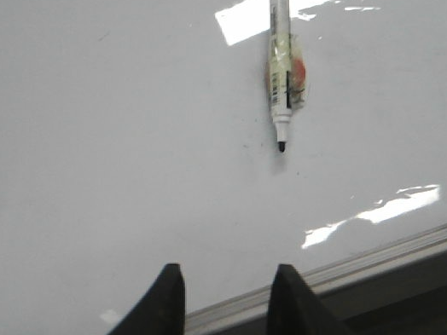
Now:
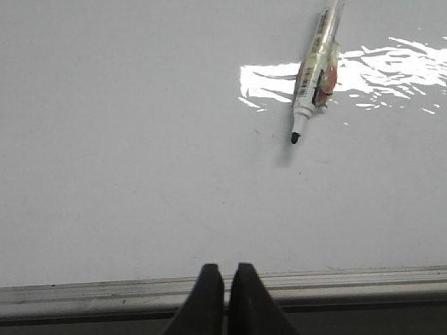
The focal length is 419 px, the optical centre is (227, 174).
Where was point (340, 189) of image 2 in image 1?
[340, 177]
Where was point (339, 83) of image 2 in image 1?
[308, 69]
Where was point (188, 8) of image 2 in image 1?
[143, 44]
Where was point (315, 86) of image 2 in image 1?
[285, 90]
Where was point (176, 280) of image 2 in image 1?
[218, 306]
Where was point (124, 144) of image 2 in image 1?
[129, 198]
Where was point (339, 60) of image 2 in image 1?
[301, 49]
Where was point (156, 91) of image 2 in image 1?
[141, 137]
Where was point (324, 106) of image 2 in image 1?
[300, 101]
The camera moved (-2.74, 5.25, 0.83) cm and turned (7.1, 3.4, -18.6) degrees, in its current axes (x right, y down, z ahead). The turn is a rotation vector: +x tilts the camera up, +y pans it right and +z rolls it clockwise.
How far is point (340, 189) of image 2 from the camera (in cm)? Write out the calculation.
Match in image 1: (340, 177)
Lens distortion: small
With the camera's turn undone = (340, 177) rotated by (-7.1, -3.4, 18.6) degrees = (300, 260)
Parallax in y = 260 − 189 = 71 px
Pixels from centre = 260 − 174 = 86 px
Depth = (focal length × move down − pixels from centre × move ahead) ÷ parallax = (419 × 5.25 − 86 × 0.83) ÷ 71 = (2199.75 − 71.38) ÷ 71 = 2128.37 ÷ 71 = 30.0 cm
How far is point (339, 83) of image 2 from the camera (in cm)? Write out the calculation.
Match in image 1: (308, 69)
Lens distortion: small
With the camera's turn undone = (308, 69) rotated by (-7.1, -3.4, 18.6) degrees = (302, 149)
Parallax in y = 149 − 83 = 66 px
Pixels from centre = 149 − 174 = -25 px
Depth = (focal length × move down − pixels from centre × move ahead) ÷ parallax = (419 × 5.25 − (-25) × 0.83) ÷ 66 = (2199.75 − (-20.75)) ÷ 66 = 2220.5 ÷ 66 = 33.6 cm
